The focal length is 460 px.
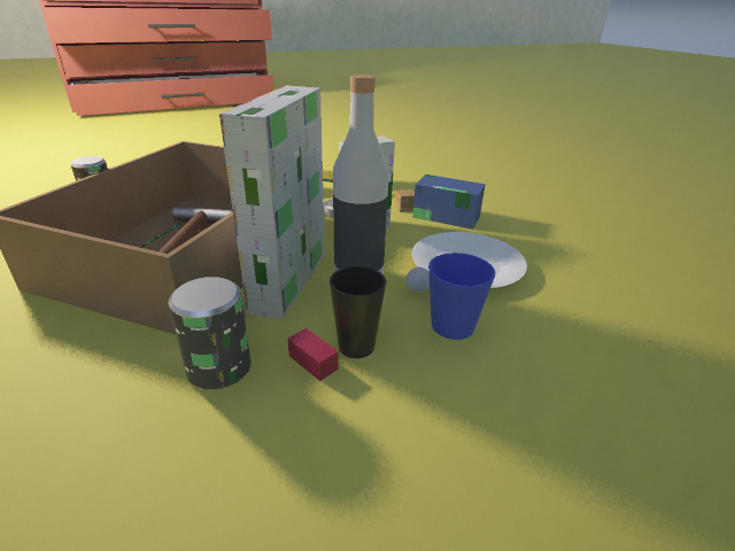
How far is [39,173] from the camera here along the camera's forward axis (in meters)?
1.086

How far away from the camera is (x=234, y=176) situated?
0.533m

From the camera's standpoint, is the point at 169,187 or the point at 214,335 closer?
the point at 214,335

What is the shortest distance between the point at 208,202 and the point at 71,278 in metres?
0.385

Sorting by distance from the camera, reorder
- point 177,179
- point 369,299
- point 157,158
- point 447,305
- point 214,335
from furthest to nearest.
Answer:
point 177,179 → point 157,158 → point 447,305 → point 369,299 → point 214,335

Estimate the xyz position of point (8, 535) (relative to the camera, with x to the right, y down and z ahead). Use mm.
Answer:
(-296, 214, 376)

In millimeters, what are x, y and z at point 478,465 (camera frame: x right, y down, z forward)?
(108, 185, 444)

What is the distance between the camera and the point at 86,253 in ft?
1.895

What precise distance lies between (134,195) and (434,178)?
571 millimetres

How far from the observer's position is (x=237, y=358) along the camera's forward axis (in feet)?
1.671

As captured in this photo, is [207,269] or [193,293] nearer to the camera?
[193,293]

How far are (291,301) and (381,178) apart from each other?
0.708ft

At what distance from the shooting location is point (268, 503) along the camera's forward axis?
405 mm

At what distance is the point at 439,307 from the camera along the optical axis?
584mm

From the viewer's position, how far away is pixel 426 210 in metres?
0.910

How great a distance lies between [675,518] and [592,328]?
10.69 inches

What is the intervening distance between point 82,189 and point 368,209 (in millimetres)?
478

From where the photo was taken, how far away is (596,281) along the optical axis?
2.422ft

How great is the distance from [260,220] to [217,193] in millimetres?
458

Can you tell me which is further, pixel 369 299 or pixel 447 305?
pixel 447 305

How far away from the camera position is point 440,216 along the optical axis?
90.4 centimetres

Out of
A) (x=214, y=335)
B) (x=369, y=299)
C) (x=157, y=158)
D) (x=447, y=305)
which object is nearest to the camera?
(x=214, y=335)

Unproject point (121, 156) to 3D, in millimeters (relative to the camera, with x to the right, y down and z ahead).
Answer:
(-654, -316, 1211)
